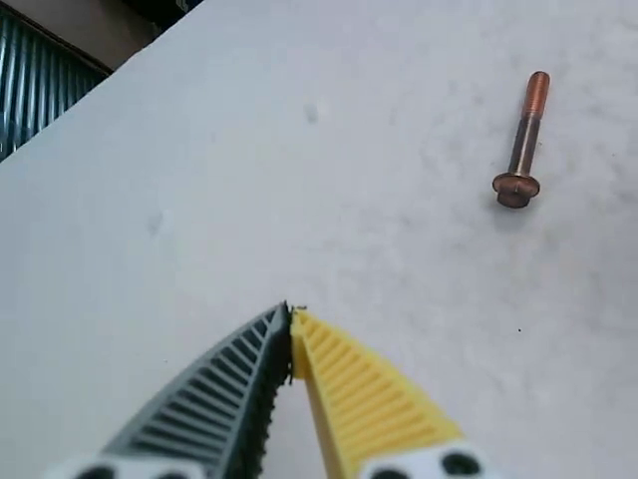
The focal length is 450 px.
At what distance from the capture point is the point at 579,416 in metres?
0.175

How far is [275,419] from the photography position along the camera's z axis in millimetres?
235

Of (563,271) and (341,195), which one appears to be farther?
(341,195)

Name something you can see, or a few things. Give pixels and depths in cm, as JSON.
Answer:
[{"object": "bolt", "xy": [523, 143], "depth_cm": 21.6}]

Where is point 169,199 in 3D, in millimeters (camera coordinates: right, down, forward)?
(-116, -33, 349)

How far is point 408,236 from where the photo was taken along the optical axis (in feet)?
0.783

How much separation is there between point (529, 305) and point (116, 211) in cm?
32.1

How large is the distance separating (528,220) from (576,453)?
99 millimetres

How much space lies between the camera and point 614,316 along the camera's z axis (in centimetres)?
18.1

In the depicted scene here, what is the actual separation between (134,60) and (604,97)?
430 mm

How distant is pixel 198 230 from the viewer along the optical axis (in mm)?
319

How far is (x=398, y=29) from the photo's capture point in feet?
0.992

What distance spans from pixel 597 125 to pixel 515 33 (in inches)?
3.09

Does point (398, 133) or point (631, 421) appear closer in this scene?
point (631, 421)

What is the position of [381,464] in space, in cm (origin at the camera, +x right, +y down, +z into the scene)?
(1.0, 3.7, 7.5)

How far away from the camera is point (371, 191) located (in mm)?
261

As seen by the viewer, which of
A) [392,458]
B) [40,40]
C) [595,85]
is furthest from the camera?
[40,40]

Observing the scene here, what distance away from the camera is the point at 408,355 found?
0.705ft
